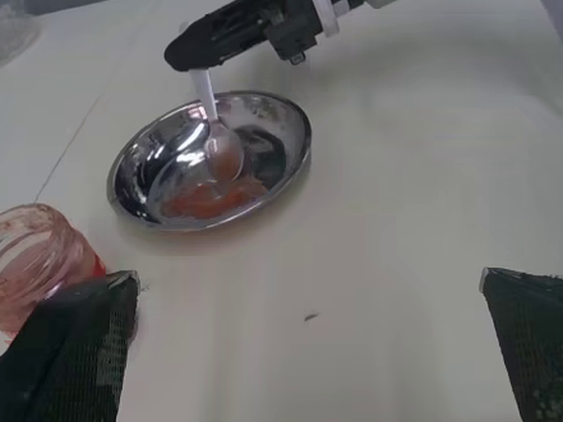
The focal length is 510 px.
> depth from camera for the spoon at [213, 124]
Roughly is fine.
14 inches
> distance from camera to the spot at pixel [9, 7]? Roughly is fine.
23 inches
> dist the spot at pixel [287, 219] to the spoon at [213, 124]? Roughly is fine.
4 inches
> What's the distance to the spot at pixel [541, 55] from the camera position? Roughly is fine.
14 inches
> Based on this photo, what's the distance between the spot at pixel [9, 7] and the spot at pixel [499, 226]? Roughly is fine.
23 inches
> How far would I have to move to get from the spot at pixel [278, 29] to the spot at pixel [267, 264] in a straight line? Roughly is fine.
6 inches
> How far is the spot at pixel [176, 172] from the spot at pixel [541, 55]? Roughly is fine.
11 inches
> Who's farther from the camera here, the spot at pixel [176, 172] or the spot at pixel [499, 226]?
The spot at pixel [176, 172]
